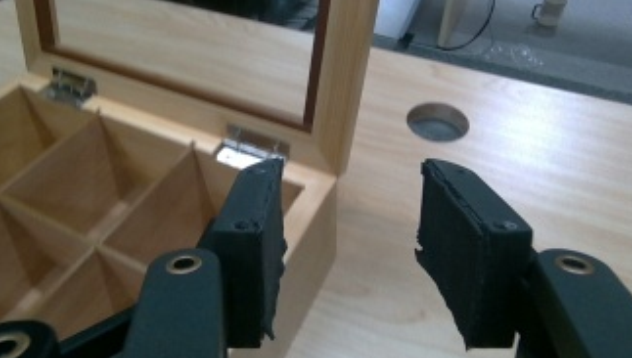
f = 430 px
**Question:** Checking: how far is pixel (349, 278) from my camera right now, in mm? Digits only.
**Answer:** 254

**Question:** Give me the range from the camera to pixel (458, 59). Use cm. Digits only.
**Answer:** 157.3

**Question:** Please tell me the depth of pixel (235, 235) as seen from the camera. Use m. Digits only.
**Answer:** 0.073

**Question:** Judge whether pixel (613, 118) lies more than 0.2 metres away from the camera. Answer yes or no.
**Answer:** yes

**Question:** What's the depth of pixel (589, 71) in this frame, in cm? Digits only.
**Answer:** 151.5

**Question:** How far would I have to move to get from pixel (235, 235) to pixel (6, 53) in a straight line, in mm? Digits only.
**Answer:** 496

